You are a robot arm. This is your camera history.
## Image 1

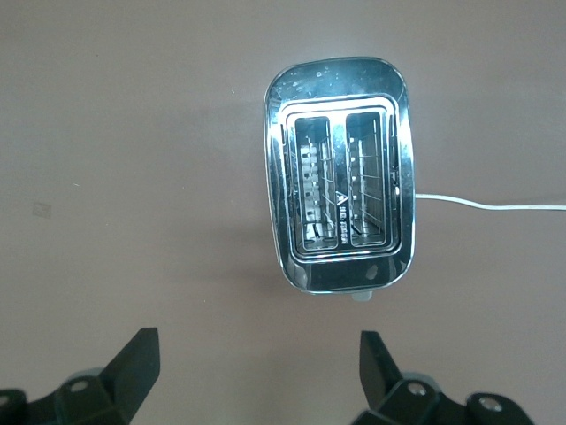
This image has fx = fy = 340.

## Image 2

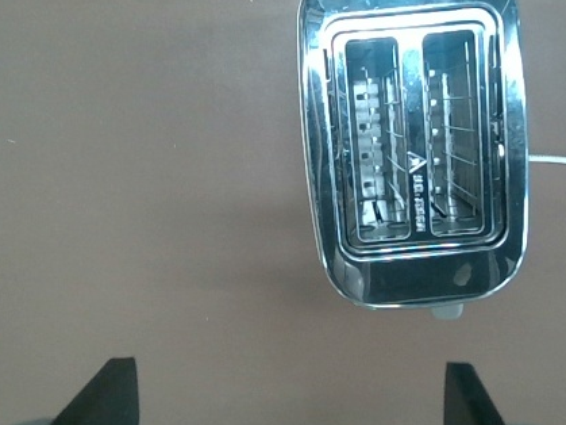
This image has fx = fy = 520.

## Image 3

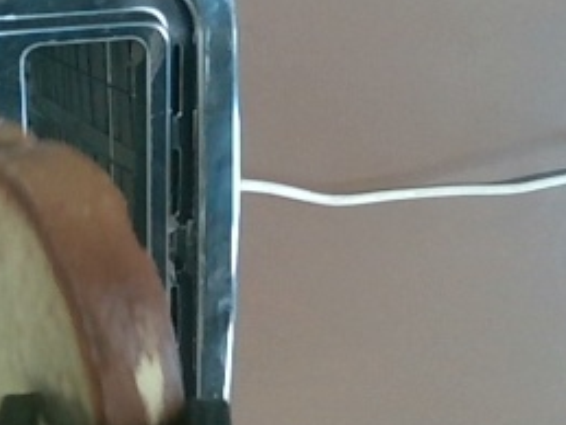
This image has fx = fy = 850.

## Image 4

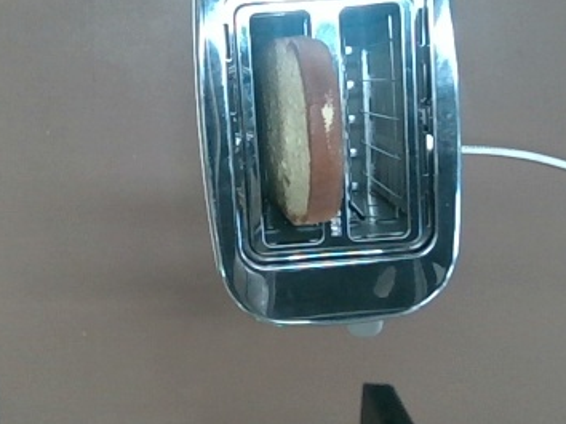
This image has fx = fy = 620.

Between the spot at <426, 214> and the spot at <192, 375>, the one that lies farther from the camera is the spot at <192, 375>.
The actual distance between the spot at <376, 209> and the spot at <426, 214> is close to 6.0 centimetres.
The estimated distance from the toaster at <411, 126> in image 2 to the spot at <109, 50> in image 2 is 34.4 centimetres.
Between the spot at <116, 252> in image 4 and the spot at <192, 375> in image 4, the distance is 13.8 centimetres.
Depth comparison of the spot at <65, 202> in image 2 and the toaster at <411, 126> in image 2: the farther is the spot at <65, 202> in image 2.
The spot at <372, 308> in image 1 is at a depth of 57.2 centimetres.
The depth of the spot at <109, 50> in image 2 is 54.4 centimetres.
